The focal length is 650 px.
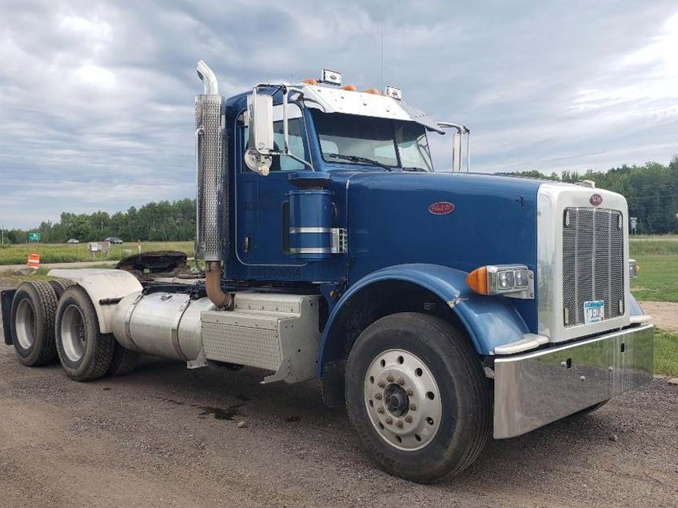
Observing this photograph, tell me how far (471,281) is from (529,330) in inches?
23.0

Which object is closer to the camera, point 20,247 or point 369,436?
point 369,436

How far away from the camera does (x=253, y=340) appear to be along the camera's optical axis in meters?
5.76

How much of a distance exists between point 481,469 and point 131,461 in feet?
8.72

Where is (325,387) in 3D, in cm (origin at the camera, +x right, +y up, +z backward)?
(-12, -112, -544)

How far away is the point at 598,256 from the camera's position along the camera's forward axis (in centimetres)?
500

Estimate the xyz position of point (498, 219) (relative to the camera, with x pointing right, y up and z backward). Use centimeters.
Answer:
(115, 25, -472)

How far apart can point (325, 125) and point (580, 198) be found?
2.37 metres

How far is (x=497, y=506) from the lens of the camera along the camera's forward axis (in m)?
4.13

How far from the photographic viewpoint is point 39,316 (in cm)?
864

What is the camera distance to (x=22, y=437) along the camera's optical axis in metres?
5.66

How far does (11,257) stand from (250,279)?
36.9 m

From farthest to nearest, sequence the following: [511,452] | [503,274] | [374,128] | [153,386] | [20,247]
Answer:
[20,247] → [153,386] → [374,128] → [511,452] → [503,274]

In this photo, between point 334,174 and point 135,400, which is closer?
point 334,174

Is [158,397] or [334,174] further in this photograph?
[158,397]

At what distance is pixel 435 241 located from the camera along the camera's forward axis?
200 inches

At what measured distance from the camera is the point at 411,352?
4.57 metres

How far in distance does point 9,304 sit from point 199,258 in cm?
439

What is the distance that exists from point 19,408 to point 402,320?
4314 millimetres

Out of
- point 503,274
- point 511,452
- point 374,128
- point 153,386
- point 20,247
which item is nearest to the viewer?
point 503,274

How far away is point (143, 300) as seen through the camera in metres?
7.47

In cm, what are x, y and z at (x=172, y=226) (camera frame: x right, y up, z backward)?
(-788, 129, -3076)

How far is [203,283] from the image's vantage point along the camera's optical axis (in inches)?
286
